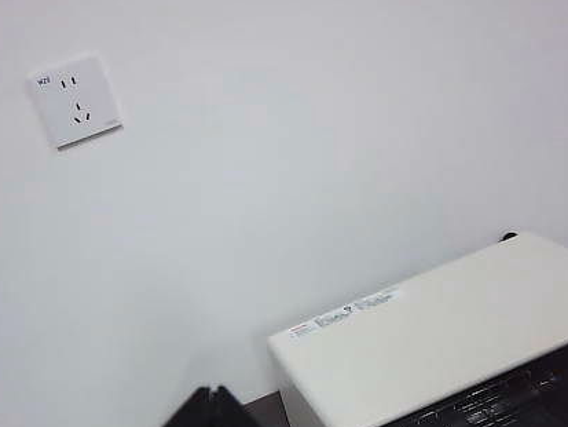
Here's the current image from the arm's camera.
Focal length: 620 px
will need to grip the wall socket, how wide is it
Answer in a sentence.
Answer:
A gripper closing on the wall socket needs an opening of about 3.5 in.
